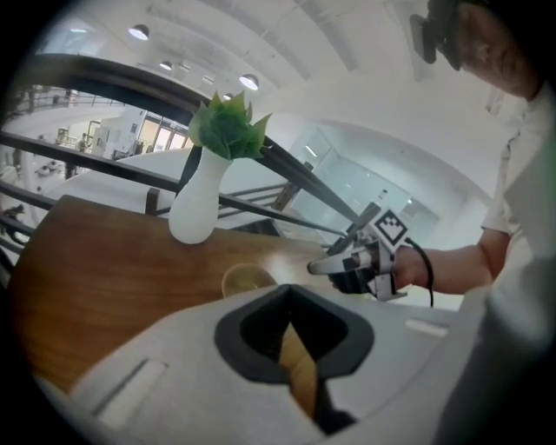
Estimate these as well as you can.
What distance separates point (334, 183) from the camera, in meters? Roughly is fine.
4.11 meters.

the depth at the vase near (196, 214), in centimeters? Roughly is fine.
It's about 23 centimeters away.

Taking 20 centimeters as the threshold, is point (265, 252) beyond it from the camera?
yes

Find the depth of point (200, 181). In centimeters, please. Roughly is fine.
Approximately 21 centimeters.

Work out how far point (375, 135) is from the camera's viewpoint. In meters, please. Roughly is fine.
Maybe 1.59 meters.

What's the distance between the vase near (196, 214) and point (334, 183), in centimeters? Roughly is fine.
444 centimeters

